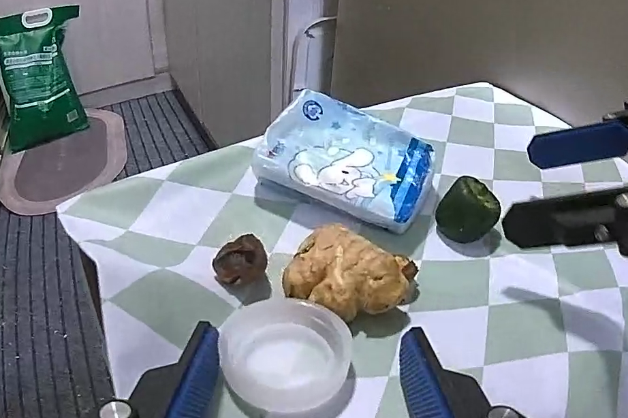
Of the blue tissue pack or the green sack, which one would someone be wrong to call the one on the right in this photo?
=> The green sack.
To stack the green sack on top of the blue tissue pack, which way across the picture must the green sack be moved, left or right?
=> Right.
To spot the green-and-white checked cloth seen at (548, 322) near the end of an edge-to-edge sweep of the photo, should the sweep begin at the left or right edge?
=> Left.
Would the green sack need a longer hook than the blue tissue pack to pull it in to the camera?
=> Yes.
